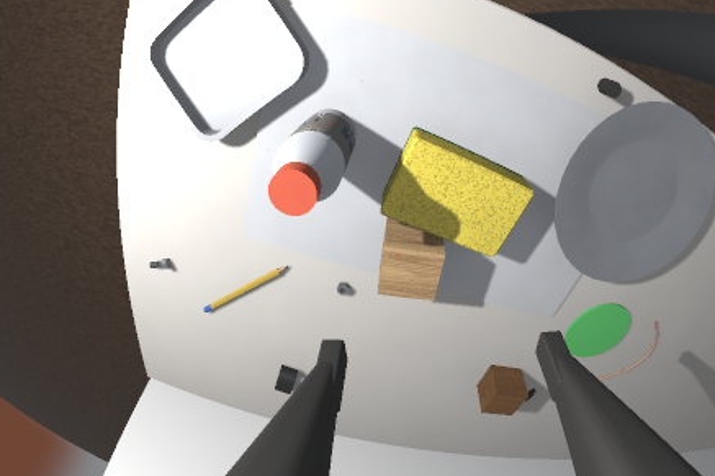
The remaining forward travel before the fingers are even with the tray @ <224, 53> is 9.0 inches.
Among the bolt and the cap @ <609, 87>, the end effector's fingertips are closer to the cap.
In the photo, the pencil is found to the left of the gripper.
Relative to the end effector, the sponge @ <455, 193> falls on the right.
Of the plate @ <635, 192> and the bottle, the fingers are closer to the bottle.
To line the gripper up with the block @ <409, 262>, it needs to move 0.3 inches left.
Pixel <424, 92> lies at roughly 11.8 inches from the camera.
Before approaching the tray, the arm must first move 6.5 inches left and 3.8 inches up.
